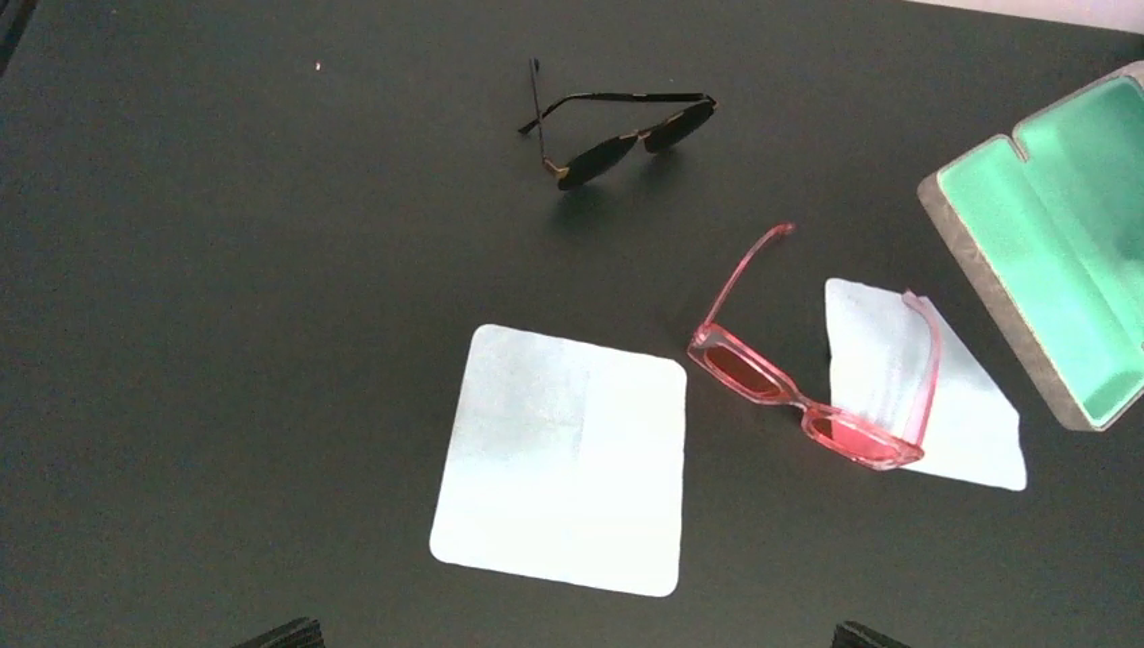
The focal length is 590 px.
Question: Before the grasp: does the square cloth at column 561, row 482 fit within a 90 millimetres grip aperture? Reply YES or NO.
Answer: NO

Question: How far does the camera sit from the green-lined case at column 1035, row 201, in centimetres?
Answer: around 33.6 centimetres

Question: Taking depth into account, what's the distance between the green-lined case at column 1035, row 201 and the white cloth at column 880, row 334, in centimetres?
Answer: around 12.1 centimetres

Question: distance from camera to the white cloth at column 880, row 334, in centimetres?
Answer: around 41.5 centimetres

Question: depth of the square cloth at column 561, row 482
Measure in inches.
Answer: around 12.9 inches

